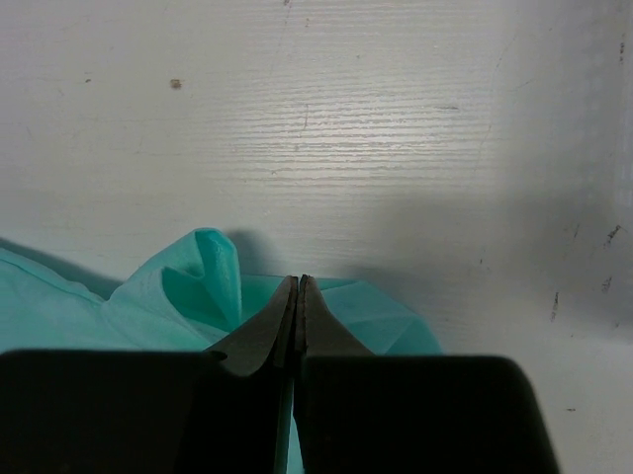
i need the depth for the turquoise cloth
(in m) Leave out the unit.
0.211
